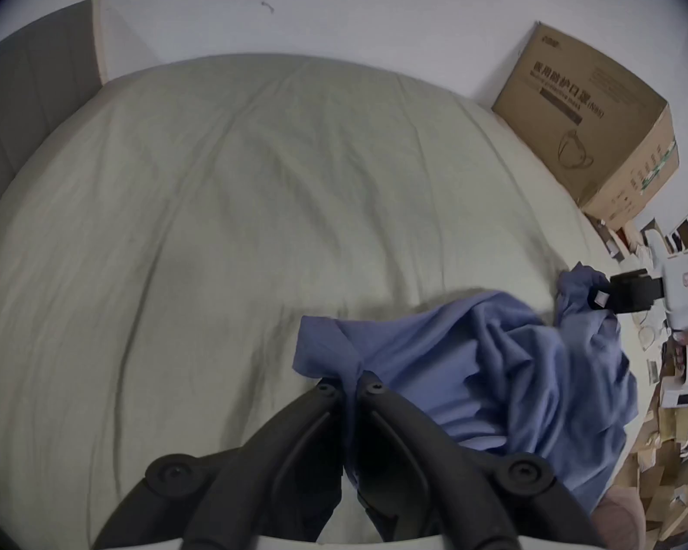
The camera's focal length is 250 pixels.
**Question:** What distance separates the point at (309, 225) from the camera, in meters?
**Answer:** approx. 0.212 m

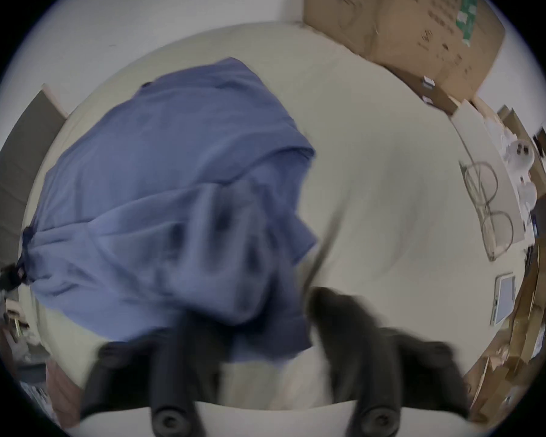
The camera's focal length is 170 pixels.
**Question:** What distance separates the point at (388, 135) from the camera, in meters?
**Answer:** approx. 0.151 m

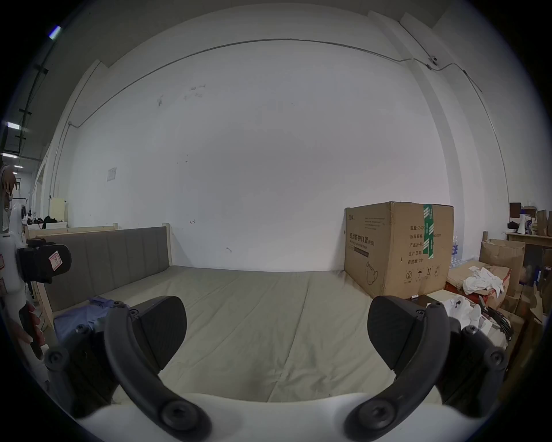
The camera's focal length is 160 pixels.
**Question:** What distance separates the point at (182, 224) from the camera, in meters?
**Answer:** approx. 1.287 m

